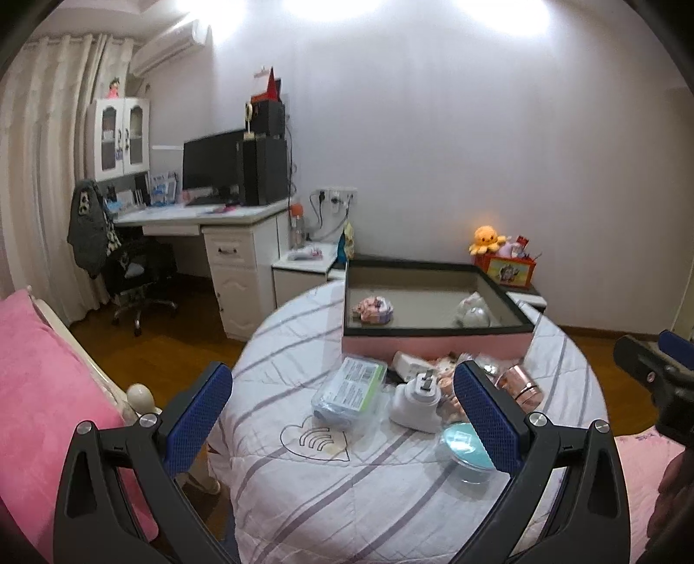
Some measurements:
the white desk seen at (227, 216) z distance from camera (cm) ... 112.7
measured depth of the spot at pixel (353, 502) (cm) ... 17.0
more remote of the spot at pixel (157, 118) and the spot at pixel (243, 475) ... spot at pixel (157, 118)
the spot at pixel (447, 145) depth from viewpoint (cm) ... 123.6
depth to the spot at pixel (487, 130) (cm) ... 113.3
